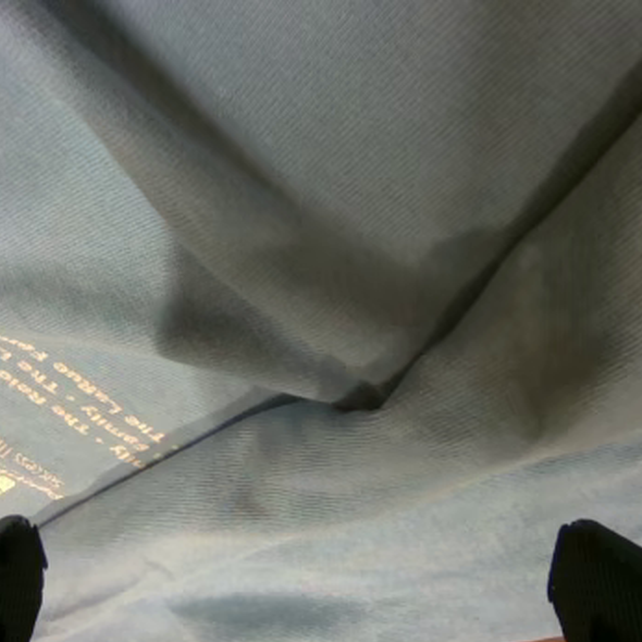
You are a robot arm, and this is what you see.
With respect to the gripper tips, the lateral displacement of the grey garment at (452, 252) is 29 mm to the right.
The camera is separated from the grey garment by 113 mm.
